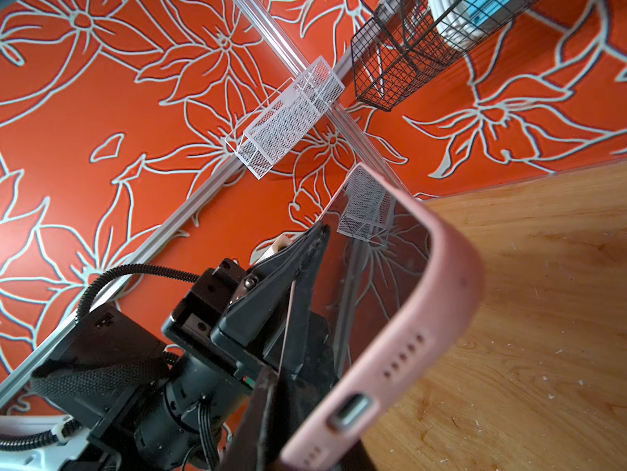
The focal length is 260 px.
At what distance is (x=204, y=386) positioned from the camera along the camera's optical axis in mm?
165

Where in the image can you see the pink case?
(441, 310)

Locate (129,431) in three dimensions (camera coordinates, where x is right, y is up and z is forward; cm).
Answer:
(-13.3, -13.2, 18.4)

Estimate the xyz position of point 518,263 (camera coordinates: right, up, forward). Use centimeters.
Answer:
(29.8, -3.8, 40.8)

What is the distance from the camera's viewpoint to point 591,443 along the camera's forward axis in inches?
9.54

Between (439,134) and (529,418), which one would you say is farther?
(439,134)

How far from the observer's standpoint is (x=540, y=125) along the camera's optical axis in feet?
1.537

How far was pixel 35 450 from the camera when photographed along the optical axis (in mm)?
197

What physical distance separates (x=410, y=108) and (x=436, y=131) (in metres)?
0.075

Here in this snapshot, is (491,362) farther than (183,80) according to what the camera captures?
No

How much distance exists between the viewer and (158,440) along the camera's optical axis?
176 millimetres

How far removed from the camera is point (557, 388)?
281 mm

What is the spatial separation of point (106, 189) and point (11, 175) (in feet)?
0.532

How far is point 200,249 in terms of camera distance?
608mm

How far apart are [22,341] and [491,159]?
39.29 inches

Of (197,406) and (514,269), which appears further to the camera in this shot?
(514,269)

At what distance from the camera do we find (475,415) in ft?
1.026

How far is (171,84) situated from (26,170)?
337 mm
